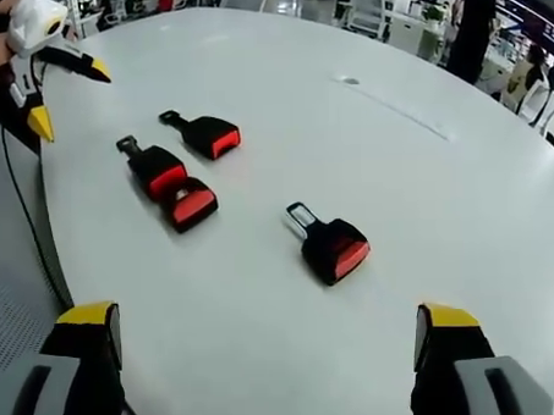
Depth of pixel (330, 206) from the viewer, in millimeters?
300 millimetres
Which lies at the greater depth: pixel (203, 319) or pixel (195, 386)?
Pixel (203, 319)
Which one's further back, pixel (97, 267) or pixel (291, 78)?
Pixel (291, 78)
